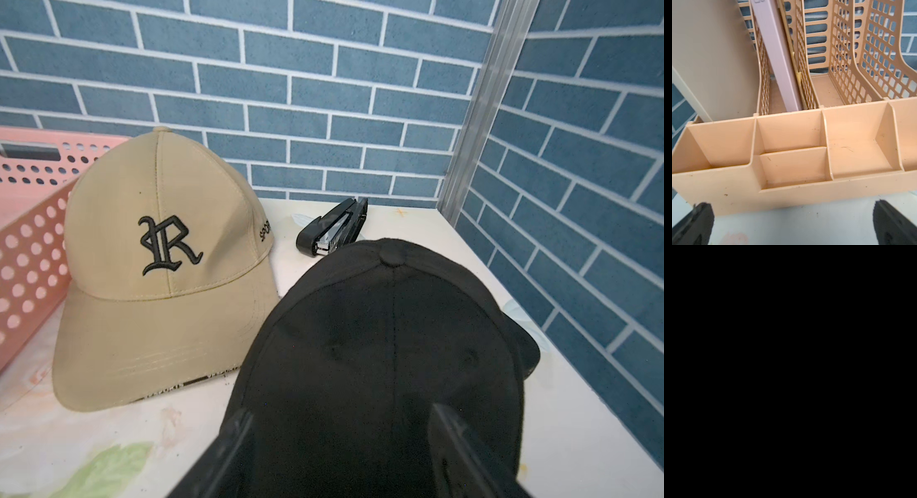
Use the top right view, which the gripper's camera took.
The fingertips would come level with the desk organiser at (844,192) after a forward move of 6.9 centimetres.
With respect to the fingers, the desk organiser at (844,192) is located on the right.
